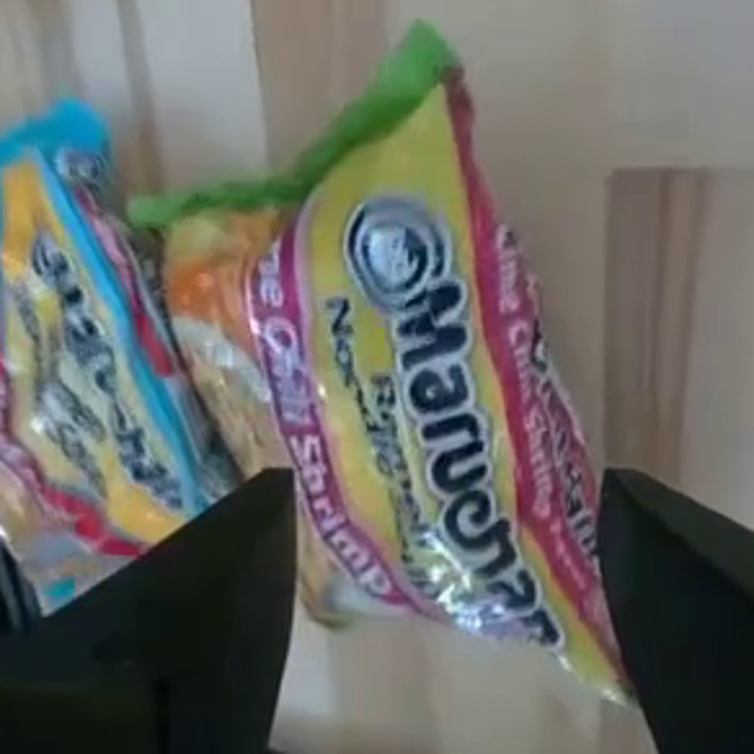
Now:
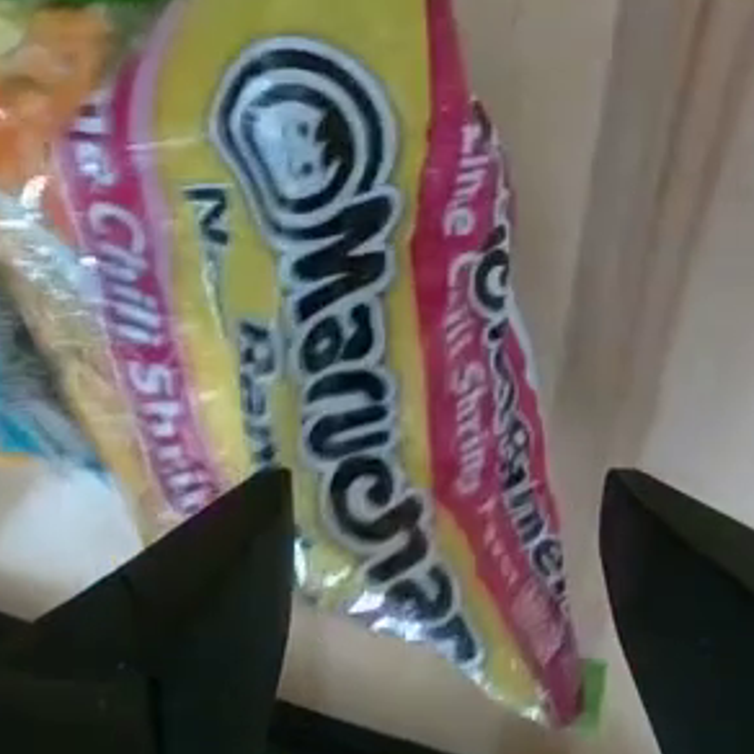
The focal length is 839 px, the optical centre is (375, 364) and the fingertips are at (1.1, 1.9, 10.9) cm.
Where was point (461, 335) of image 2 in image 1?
[525, 386]
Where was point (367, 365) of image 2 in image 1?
[466, 409]
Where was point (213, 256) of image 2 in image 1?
[343, 345]
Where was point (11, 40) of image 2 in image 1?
[212, 233]
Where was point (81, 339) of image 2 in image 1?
[259, 430]
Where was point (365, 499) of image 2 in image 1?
[470, 520]
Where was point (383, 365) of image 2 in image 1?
[476, 408]
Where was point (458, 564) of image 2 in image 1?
[539, 569]
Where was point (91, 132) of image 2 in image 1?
[268, 273]
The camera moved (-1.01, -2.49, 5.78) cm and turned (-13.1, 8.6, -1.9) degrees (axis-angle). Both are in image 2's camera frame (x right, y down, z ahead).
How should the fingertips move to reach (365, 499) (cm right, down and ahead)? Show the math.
Same point in image 1: (470, 520)
Lens distortion: small
Without the rotation = (470, 520) rotated by (13.1, -8.6, 1.9) degrees = (341, 327)
Disparity in y = 327 - 499 = -172 px
Pixels from centre = 327 - 364 = -37 px
Depth = (focal length * move down - pixels from centre * move ahead) / disparity = (839 * (-2.49) - (-37) * 5.78) / (-172) = (-2089.11 - (-213.86)) / (-172) = -1875.25 / (-172) = 10.9 cm
Right of the camera = (x - centre x) * depth / focal length = (365 - 375) * 10.9 / 839 = -0.1 cm
Down from the camera = (y - centre y) * depth / focal length = (499 - 364) * 10.9 / 839 = 1.8 cm
From the fingertips = (right, down, depth) - fingertips = (-0.1, 1.8, 10.9) - (1.1, 1.9, 10.9) = (-1.2, -0.1, 0.0) cm
Would closing now pinch that exact spot? yes
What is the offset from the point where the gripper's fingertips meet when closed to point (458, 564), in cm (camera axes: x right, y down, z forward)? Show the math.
Same point in image 1: (539, 569)
Lens distortion: small
Without the rotation = (539, 569) rotated by (13.1, -8.6, 1.9) degrees = (404, 374)
Disparity in y = 374 - 564 = -190 px
Pixels from centre = 374 - 364 = 10 px
Depth = (focal length * move down - pixels from centre * move ahead) / disparity = (839 * (-2.49) - 10 * 5.78) / (-190) = (-2089.11 - 57.8) / (-190) = -2146.91 / (-190) = 11.3 cm
Right of the camera = (x - centre x) * depth / focal length = (458 - 375) * 11.3 / 839 = 1.1 cm
Down from the camera = (y - centre y) * depth / focal length = (564 - 364) * 11.3 / 839 = 2.7 cm
From the fingertips = (right, down, depth) - fingertips = (1.1, 2.7, 11.3) - (1.1, 1.9, 10.9) = (0.0, 0.8, 0.4) cm
Would closing now pinch that exact spot? yes
